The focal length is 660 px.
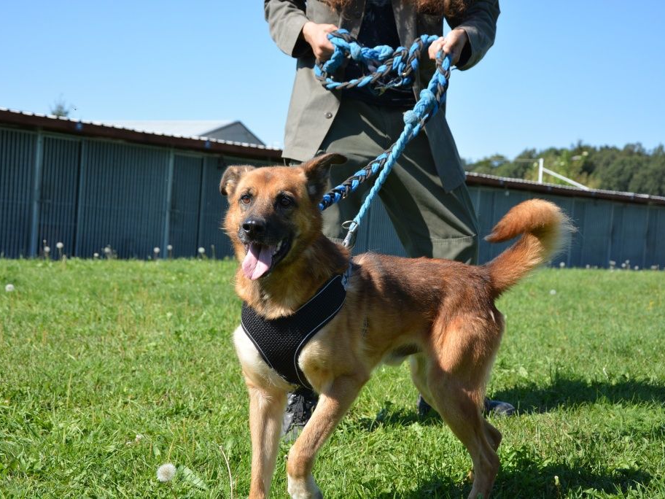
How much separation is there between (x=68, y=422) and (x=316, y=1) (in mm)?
2876

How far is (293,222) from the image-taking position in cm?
322

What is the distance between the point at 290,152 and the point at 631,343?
163 inches

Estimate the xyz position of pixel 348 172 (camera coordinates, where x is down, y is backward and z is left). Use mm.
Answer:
(-478, -4127, -102)

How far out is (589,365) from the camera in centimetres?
552

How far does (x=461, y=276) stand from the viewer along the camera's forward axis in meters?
3.68

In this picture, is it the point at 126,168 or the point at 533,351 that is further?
the point at 126,168

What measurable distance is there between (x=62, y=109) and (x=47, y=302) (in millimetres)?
47642

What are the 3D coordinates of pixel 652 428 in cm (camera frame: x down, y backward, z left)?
(104, -389, -186)

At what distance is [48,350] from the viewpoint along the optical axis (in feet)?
16.1

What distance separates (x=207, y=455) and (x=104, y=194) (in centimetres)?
1309

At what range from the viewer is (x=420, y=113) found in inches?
147

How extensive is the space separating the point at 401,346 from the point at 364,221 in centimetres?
1401

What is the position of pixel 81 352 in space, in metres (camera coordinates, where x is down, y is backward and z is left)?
(0.78, -4.99, 1.90)

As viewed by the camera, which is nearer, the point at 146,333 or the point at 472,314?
the point at 472,314

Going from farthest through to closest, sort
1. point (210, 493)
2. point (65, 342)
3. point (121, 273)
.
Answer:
point (121, 273), point (65, 342), point (210, 493)

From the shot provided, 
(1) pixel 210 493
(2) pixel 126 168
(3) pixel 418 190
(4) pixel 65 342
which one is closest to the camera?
(1) pixel 210 493

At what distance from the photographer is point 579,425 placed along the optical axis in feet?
13.2

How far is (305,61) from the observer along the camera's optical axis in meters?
4.15

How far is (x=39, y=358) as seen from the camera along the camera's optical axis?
4.68 m

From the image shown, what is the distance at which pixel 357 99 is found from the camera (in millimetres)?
4081

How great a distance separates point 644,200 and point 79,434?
29.0 metres

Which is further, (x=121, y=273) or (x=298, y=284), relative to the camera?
(x=121, y=273)
